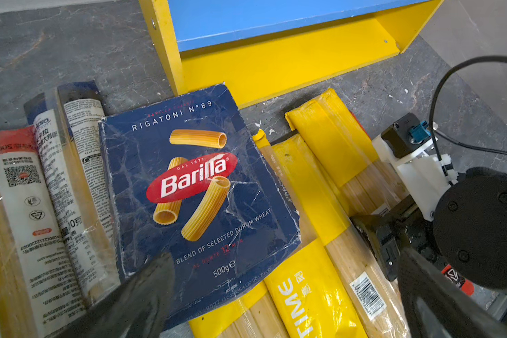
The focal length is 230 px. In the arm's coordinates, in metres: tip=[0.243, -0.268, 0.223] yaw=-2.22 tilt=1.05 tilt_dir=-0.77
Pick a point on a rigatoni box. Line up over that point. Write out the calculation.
Rigatoni box: pixel (193, 189)
Spot straight below the gripper: (256, 281)
Offset right in the picture ≈ -0.064 m
Offset up in the picture ≈ 0.073 m
Picture right, in the arm's axes = (cos(yaw), sin(yaw)) = (cos(-2.22), sin(-2.22)) = (-0.605, -0.797)
Picture up, in the arm's axes = (-sin(yaw), cos(yaw)) = (0.797, -0.605)
Move = offset right · picture right + offset up · picture up = -0.064 · (-0.605, -0.797) + 0.073 · (0.797, -0.605) = (0.097, 0.007) m
Goal = tip + move = (0.243, -0.268) + (0.097, 0.007) = (0.340, -0.261) m
Length of the move = √(0.097² + 0.007²) = 0.097 m
Lined up before the move (within 0.02 m)? 0.097 ≥ 0.02, so no
